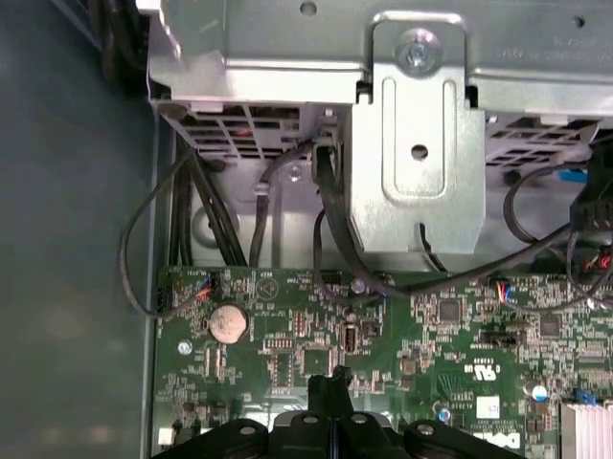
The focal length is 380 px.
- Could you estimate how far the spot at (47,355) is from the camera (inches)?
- Approximately 5 in.
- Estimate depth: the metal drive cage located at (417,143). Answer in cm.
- Depth: 13 cm.
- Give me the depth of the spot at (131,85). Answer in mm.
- That's 162 mm.
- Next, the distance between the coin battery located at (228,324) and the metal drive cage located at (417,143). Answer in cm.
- roughly 13 cm
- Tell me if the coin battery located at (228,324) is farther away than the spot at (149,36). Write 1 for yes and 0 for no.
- 1
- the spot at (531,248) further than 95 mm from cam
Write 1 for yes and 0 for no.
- 1
